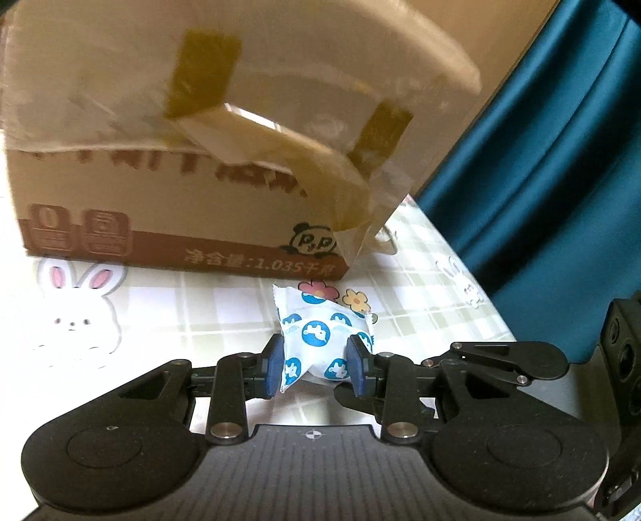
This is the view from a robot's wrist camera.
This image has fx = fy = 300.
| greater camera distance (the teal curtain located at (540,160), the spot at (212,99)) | The teal curtain located at (540,160). |
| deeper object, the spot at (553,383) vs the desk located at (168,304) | The desk located at (168,304). |
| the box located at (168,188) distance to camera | 16cm. |
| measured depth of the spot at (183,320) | 19cm. |
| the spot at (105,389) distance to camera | 13cm. |
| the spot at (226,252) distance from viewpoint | 21cm. |
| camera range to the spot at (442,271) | 42cm. |
